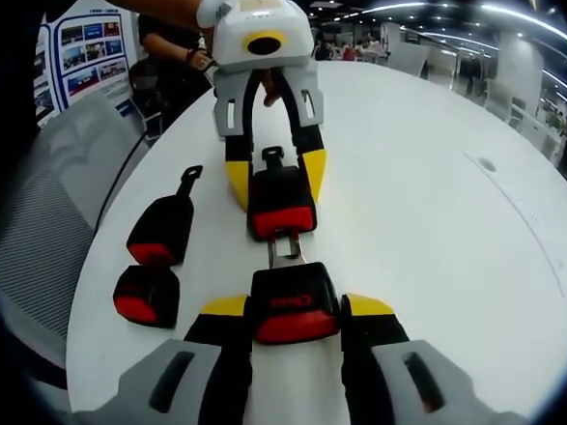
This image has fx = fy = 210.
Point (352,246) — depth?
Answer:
The range from the camera to point (352,246) is 154 millimeters.
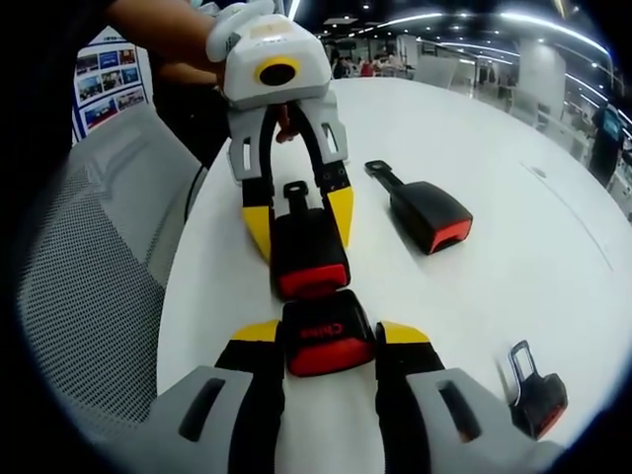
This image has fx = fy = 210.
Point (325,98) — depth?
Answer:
The range from the camera to point (325,98) is 139 millimeters.
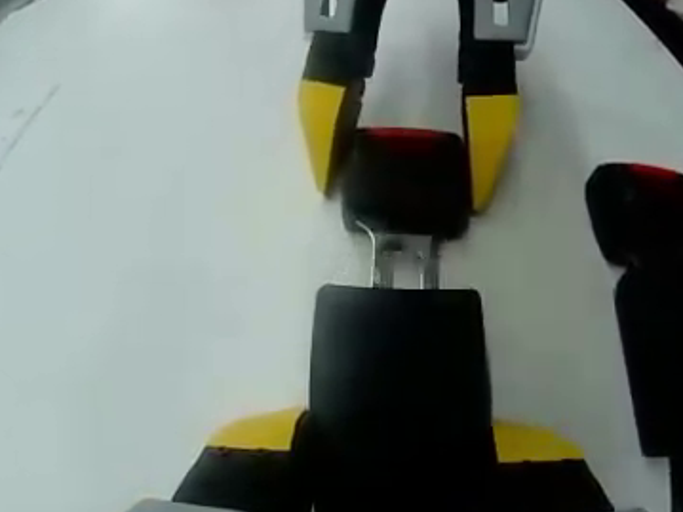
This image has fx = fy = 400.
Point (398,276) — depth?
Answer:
The range from the camera to point (398,276) is 156 millimeters.
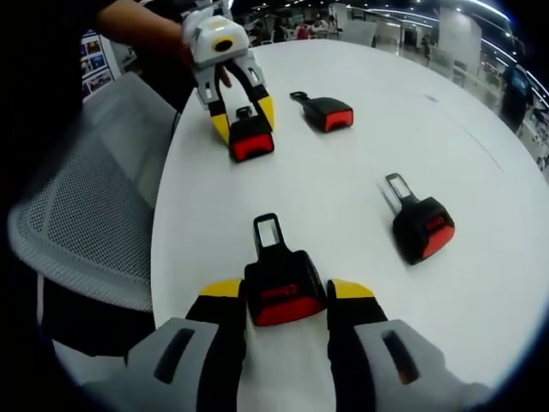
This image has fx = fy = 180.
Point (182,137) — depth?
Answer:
The range from the camera to point (182,137) is 301 millimeters.
